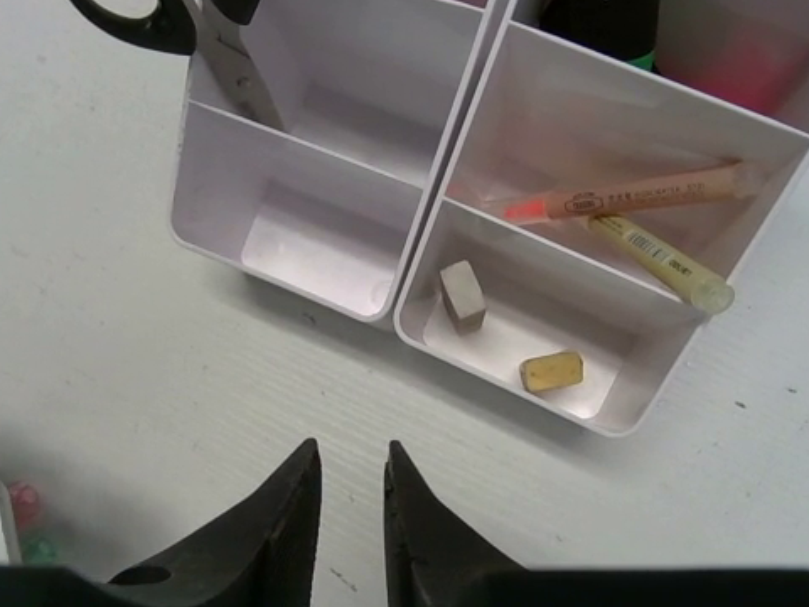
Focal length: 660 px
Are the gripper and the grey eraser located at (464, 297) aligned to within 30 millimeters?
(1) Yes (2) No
(2) No
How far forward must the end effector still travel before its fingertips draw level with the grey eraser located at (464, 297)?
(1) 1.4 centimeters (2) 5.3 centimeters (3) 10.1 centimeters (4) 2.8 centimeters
(3) 10.1 centimeters
